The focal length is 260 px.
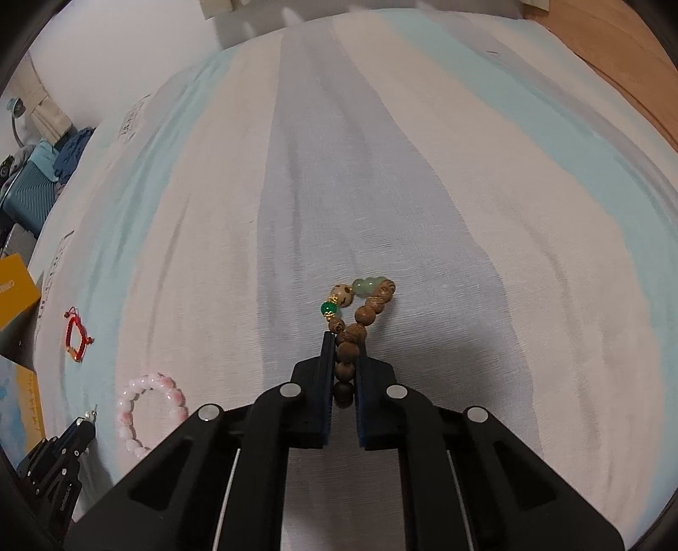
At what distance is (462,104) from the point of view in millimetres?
243

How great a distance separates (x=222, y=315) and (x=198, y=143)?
0.930 ft

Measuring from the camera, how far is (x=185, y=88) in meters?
0.474

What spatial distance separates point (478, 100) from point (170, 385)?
42.8cm

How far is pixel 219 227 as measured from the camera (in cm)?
19.7

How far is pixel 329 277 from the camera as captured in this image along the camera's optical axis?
0.157 m

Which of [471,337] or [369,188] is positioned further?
[369,188]

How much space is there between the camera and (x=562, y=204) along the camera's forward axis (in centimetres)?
15.6

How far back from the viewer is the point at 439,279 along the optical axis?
0.477 ft

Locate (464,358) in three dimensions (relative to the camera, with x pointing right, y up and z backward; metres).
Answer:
(0.062, -0.043, -0.122)

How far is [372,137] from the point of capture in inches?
8.79

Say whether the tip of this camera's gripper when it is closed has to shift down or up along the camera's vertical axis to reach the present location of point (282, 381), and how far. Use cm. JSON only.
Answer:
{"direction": "down", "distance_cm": 2.1}

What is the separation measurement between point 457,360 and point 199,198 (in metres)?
0.260

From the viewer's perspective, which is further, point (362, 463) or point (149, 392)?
point (149, 392)

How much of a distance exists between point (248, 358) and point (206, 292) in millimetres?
63

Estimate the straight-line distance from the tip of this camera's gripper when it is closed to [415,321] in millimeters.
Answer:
38

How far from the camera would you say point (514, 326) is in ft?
0.407

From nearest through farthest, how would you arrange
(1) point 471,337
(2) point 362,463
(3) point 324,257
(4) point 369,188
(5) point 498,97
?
1. (2) point 362,463
2. (1) point 471,337
3. (3) point 324,257
4. (4) point 369,188
5. (5) point 498,97

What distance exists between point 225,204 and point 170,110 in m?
0.504

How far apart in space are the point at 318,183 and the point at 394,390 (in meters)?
0.171

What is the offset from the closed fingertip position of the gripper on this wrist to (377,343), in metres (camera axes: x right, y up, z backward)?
(0.015, 0.001, -0.004)

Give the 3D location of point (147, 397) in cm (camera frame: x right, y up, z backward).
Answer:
(-14.4, -8.8, -13.2)

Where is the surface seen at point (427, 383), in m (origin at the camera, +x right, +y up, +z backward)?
(0.041, -0.054, -0.120)

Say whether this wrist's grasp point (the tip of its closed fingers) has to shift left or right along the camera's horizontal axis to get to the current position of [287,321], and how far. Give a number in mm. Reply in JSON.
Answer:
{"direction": "left", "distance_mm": 35}

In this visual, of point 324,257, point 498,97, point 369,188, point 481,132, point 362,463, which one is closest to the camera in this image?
point 362,463

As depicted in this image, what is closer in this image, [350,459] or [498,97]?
[350,459]

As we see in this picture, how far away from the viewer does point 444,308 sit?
0.448 ft
